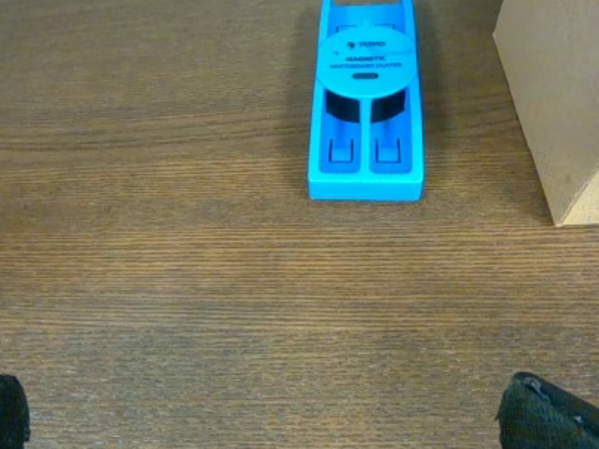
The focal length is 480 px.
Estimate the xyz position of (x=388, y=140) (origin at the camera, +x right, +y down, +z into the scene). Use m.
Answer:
(0.044, -0.042, 0.245)

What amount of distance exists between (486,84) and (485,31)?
1.75 inches

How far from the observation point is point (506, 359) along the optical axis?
0.636 ft

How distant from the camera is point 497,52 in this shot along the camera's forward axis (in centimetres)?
28.4

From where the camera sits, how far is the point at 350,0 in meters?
0.32

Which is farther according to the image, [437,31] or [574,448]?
[437,31]

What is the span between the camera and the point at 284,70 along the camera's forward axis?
293 mm

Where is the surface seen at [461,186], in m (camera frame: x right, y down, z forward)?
(0.077, -0.018, 0.237)

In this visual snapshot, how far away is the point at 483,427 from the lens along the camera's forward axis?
18.1 cm

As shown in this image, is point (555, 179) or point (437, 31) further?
point (437, 31)

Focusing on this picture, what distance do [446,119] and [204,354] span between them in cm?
17.2

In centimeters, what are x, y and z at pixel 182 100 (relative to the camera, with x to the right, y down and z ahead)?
(-7.1, -7.5, 28.8)

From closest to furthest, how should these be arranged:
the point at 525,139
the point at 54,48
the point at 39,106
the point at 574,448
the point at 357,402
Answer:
the point at 574,448 → the point at 357,402 → the point at 525,139 → the point at 39,106 → the point at 54,48

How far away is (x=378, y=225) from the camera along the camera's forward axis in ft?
0.76

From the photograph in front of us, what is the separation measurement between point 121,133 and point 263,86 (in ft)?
0.29

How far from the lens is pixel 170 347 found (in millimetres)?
208

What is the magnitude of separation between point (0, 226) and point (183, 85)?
13.3cm

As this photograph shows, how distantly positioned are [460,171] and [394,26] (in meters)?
0.11

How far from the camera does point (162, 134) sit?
0.27 metres

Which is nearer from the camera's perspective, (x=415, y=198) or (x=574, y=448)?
(x=574, y=448)

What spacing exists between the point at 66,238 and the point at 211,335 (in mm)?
98

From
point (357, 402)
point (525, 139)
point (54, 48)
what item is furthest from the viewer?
point (54, 48)

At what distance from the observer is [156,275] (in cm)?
22.6
